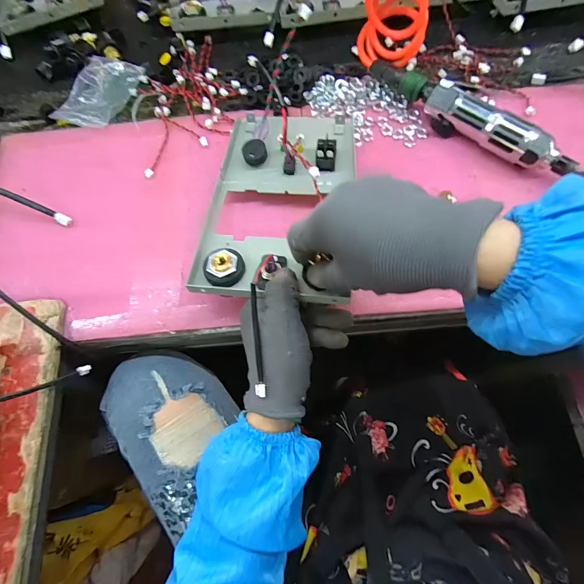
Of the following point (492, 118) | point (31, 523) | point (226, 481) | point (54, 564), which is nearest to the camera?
point (226, 481)

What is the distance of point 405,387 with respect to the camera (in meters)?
0.500

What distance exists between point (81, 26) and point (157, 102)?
0.196 m

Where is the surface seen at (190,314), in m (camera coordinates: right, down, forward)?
(-0.106, 0.024, 0.348)

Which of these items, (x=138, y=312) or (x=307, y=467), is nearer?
(x=307, y=467)

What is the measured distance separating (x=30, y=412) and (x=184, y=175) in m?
0.290

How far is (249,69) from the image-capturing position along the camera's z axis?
450 mm

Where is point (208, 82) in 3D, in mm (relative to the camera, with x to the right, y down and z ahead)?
(-111, -278, 442)

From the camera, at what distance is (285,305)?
10.56 inches

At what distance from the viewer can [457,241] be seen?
0.182m

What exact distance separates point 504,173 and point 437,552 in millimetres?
413

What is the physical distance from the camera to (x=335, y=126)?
383 mm

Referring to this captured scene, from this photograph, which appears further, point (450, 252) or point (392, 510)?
point (392, 510)

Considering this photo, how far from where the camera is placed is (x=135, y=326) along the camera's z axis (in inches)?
13.55

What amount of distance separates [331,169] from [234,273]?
0.533 ft

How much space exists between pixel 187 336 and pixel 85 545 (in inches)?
17.64

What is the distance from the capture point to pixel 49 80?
1.540 ft

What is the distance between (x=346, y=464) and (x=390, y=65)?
1.713ft

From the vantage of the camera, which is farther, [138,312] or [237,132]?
[237,132]

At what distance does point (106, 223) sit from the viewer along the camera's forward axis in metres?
0.383

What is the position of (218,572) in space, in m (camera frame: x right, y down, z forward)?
(-0.055, 0.212, 0.253)

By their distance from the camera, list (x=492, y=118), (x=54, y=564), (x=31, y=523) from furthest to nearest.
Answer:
1. (x=54, y=564)
2. (x=492, y=118)
3. (x=31, y=523)

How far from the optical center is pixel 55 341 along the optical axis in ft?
1.093
